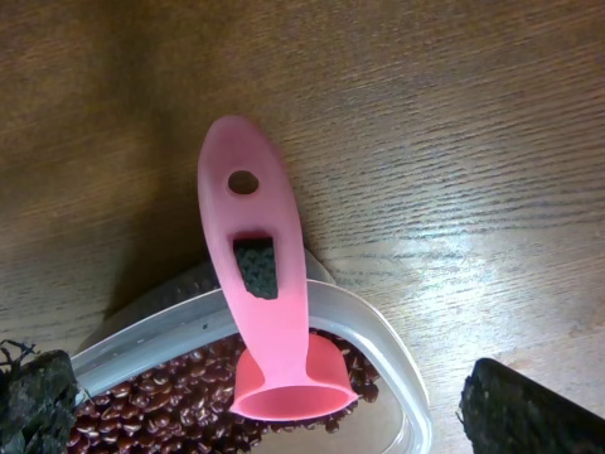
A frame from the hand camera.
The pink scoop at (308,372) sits 5 in from the camera.
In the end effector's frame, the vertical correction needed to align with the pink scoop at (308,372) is 1 in down.
